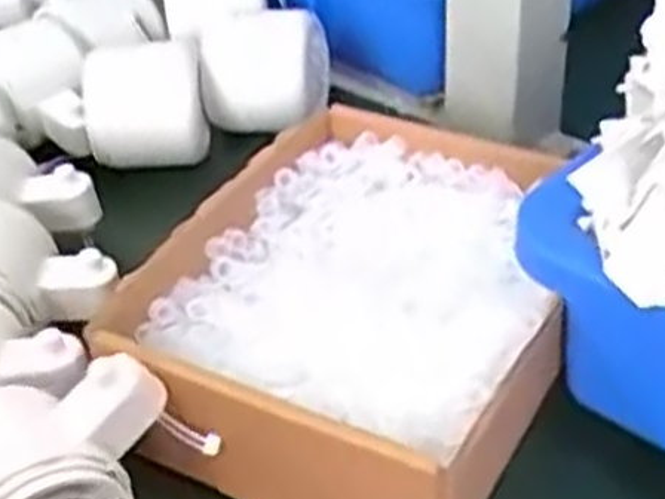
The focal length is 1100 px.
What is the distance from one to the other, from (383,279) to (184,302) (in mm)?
76

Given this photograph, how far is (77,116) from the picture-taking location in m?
0.51

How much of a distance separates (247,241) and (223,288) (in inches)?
1.06

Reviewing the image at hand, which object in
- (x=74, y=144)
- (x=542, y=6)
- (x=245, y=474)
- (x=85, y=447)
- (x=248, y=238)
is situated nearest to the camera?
(x=85, y=447)

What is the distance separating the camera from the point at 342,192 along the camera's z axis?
0.45 metres

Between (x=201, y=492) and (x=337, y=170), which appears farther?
(x=337, y=170)

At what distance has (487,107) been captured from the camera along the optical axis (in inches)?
19.89

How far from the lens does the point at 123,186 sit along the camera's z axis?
0.52 meters

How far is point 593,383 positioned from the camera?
1.204ft

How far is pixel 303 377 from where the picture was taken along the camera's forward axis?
1.189 ft

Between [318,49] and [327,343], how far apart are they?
220 millimetres

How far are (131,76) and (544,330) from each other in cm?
25.8

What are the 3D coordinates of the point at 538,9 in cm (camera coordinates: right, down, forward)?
(8.7, -10.2, 46.9)

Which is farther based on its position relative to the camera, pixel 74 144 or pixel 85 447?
pixel 74 144

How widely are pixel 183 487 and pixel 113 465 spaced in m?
0.05

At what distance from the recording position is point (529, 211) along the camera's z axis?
349mm

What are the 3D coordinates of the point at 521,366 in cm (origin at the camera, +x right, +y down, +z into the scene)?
(6.0, 3.7, 34.7)

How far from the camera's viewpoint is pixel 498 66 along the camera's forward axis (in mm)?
486

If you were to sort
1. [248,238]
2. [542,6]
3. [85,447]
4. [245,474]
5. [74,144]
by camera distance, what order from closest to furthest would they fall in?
[85,447] → [245,474] → [248,238] → [542,6] → [74,144]

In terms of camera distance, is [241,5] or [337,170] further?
[241,5]

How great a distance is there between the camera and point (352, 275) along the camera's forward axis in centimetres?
41.6

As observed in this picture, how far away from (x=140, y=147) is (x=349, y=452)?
25.5 cm

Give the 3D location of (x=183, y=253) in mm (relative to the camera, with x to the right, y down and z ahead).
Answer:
(-55, 1, 406)
